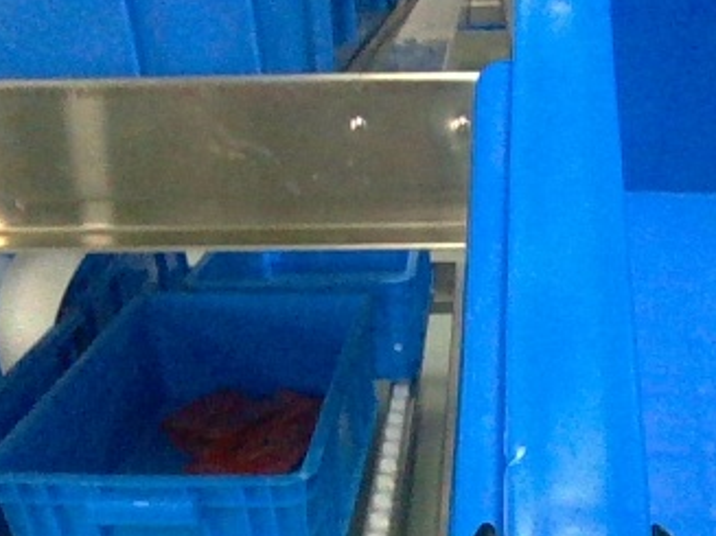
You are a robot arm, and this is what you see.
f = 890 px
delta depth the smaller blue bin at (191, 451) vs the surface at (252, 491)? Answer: About 220 millimetres
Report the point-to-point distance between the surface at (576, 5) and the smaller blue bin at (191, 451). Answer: About 966 millimetres
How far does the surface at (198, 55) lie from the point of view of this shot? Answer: About 526 millimetres
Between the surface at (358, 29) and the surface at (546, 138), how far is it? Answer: About 507 millimetres
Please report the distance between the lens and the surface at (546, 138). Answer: About 123 millimetres
